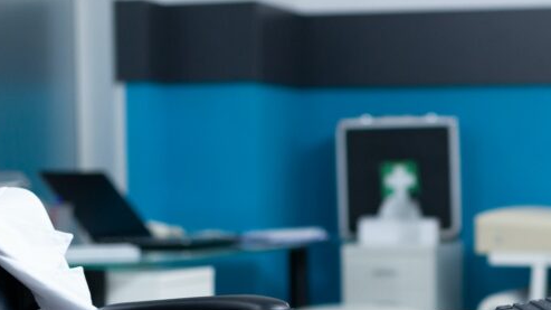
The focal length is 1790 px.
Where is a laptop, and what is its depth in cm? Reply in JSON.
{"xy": [119, 215], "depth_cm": 366.4}
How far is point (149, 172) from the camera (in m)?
4.667
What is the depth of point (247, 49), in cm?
457.8
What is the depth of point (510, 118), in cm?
477.1
